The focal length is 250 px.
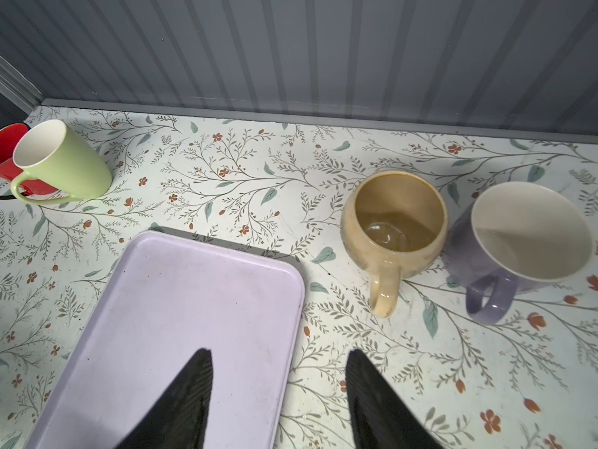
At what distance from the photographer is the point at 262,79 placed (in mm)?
412

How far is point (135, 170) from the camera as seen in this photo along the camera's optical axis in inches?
16.61

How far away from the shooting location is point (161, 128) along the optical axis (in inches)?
17.98

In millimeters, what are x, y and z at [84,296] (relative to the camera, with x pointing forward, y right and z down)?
(338, -308, 97)

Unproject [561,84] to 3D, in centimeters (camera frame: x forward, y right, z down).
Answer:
(32.6, 31.5, -15.9)

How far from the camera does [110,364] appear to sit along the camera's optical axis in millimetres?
296

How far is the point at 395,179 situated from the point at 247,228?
200mm

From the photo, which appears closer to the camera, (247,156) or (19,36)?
(247,156)

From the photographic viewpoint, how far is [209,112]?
1.562ft

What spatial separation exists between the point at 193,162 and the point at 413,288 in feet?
1.214

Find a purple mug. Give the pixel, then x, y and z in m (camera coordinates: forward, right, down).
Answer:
(528, 237), at (0.277, 0.234, 0.012)

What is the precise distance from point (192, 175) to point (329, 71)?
26.3 centimetres

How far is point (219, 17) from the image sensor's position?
1.107ft

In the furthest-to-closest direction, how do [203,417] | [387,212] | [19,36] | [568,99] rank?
1. [19,36]
2. [568,99]
3. [387,212]
4. [203,417]

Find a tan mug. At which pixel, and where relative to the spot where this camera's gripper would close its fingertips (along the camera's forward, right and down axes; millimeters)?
(394,225), offset (227, 125, -47)

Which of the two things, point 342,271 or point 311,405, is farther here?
point 342,271

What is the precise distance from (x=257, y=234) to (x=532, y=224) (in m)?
0.299

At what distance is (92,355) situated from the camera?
0.992ft

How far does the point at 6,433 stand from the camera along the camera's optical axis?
27.9cm
